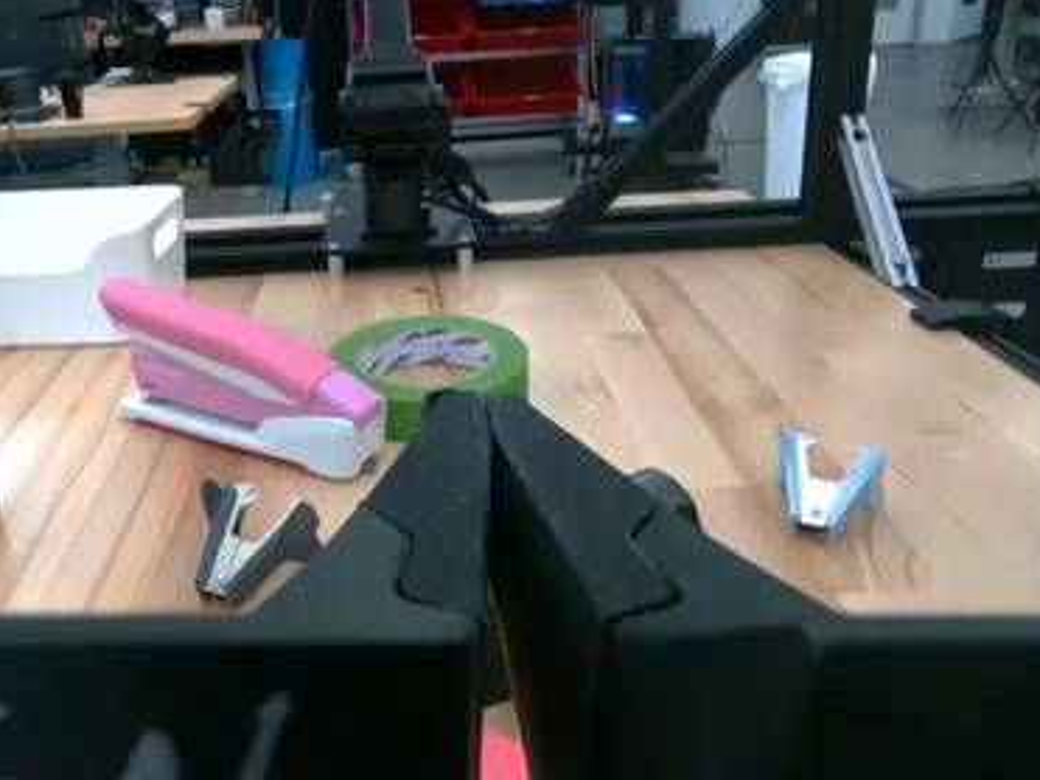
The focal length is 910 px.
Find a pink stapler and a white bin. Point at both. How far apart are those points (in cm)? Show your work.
Pink stapler: pixel (239, 385), depth ≈ 47.4 cm
White bin: pixel (35, 231), depth ≈ 73.5 cm
Gap in the image plane ≈ 23.5 cm
Depth gap = 73.5 - 47.4 = 26.1 cm
Straight-line distance = sqrt(gap in the image plane^2 + depth gap^2) = sqrt(23.5^2 + 26.1^2) = 35.1 cm
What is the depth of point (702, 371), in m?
0.554
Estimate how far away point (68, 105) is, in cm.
216.4
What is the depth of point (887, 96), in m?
5.092
